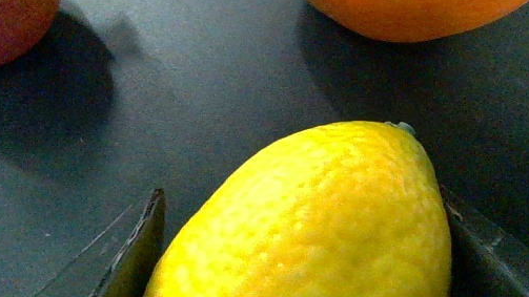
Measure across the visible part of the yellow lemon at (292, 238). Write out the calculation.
Actual size ≈ 5.1 cm
Edges: (174, 238), (450, 238)
Apparent size = 450 − 174 = 276 px
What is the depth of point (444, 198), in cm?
9.0
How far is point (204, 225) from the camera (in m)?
0.074
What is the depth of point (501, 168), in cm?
12.5
